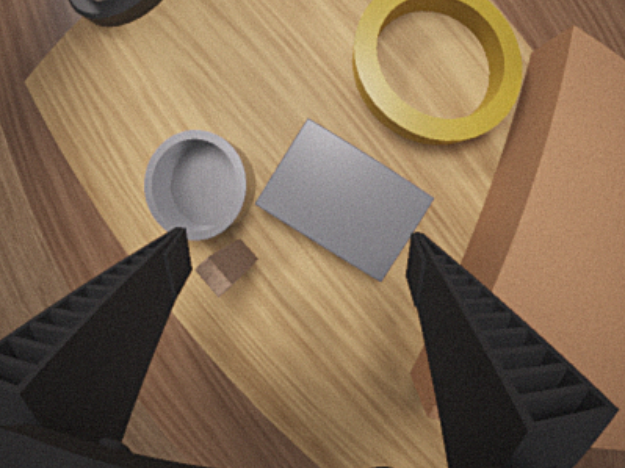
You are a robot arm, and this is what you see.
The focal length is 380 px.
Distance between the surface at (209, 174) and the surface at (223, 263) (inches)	2.7
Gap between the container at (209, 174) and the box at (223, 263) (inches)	0.3
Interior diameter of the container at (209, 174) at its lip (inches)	1.9
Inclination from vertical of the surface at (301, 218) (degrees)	90
